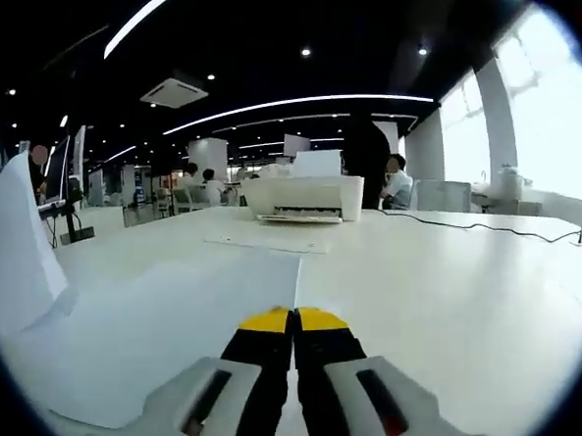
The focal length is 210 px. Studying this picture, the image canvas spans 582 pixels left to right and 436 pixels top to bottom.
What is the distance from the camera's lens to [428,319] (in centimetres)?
15.6

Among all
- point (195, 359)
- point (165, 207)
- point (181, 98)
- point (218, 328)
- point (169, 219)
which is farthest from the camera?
point (165, 207)

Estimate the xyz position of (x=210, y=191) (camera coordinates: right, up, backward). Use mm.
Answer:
(-1211, 397, -2934)

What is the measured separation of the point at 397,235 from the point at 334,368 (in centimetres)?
49.4

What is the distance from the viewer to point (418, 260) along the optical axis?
308 millimetres

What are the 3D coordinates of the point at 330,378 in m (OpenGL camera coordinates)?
(0.012, -0.049, -0.048)

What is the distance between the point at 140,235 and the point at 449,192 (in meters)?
1.928

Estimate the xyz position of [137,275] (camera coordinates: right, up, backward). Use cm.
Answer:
(-25.4, -9.7, -26.4)

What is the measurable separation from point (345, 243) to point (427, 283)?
0.222m

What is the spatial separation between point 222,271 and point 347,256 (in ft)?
0.718

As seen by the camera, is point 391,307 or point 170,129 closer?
point 391,307

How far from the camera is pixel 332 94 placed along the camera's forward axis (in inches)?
136.76

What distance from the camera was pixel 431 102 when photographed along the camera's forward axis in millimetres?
3133

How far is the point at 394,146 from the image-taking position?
4.918 m

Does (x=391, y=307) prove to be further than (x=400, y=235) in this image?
No

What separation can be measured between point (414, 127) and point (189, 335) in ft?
21.212

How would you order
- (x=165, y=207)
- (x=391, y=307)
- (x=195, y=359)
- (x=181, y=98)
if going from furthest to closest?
1. (x=165, y=207)
2. (x=181, y=98)
3. (x=391, y=307)
4. (x=195, y=359)

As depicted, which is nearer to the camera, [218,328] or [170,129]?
[218,328]

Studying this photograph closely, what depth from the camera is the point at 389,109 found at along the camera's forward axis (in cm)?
422.2

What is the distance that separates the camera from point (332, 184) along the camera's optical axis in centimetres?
64.6

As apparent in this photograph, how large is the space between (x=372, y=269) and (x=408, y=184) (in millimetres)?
2421

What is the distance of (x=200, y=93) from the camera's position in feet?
9.011

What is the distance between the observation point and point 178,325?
16.5 cm
